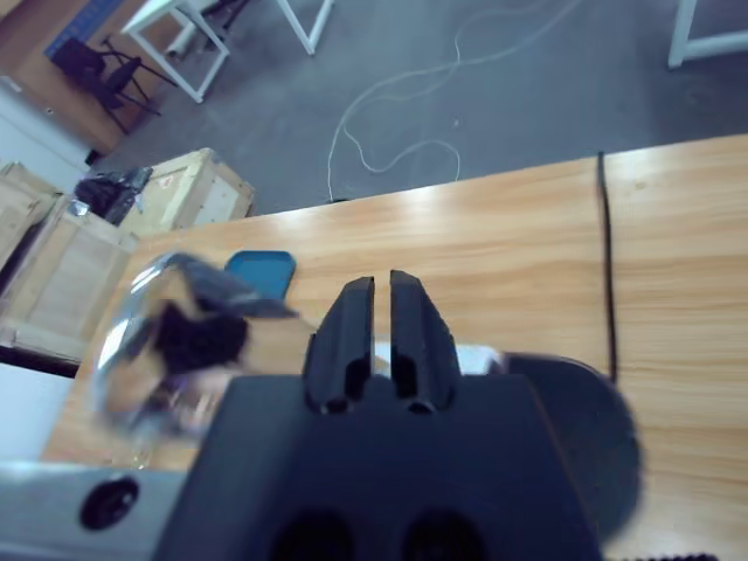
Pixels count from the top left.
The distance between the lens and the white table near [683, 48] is 48 inches.
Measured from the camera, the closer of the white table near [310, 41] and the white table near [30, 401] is the white table near [30, 401].
